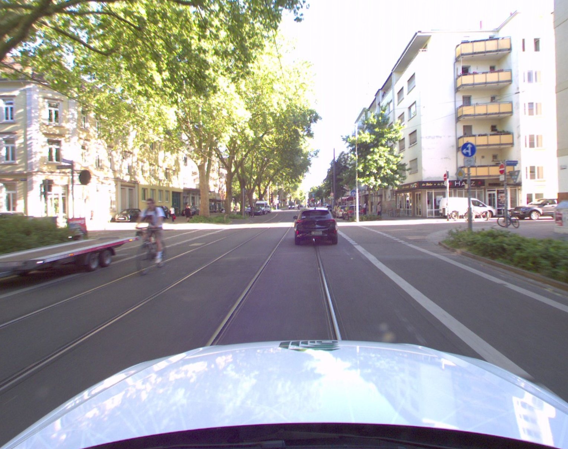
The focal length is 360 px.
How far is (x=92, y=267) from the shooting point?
9.74 metres

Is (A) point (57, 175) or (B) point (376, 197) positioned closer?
(A) point (57, 175)

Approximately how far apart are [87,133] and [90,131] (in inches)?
22.0

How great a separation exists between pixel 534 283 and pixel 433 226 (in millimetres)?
15854

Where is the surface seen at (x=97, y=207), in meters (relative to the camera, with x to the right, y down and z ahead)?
(-18.97, -1.80, 38.03)

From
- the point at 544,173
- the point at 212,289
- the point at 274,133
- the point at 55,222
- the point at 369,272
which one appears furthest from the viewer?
the point at 274,133

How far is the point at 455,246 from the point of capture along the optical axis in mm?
11868

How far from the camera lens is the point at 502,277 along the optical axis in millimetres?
7578

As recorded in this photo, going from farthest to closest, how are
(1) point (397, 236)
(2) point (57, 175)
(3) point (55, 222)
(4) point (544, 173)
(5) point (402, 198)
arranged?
1. (5) point (402, 198)
2. (2) point (57, 175)
3. (4) point (544, 173)
4. (1) point (397, 236)
5. (3) point (55, 222)

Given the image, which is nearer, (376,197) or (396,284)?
(396,284)

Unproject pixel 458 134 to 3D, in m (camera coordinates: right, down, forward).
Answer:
(16.25, -8.25, 32.10)

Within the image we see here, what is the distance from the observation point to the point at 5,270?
7.91 meters

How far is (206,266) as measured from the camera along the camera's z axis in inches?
374

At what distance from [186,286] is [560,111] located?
54.3 feet

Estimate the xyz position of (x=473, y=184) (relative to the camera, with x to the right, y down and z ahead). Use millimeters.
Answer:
(17438, -3588, 31920)

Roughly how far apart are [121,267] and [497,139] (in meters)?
31.9

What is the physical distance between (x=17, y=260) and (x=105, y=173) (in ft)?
113

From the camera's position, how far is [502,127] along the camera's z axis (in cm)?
3180

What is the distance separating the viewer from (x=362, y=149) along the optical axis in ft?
106

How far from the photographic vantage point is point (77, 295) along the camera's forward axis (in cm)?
679

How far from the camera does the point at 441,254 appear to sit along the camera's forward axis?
10769mm

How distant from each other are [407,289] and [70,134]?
35.7 m
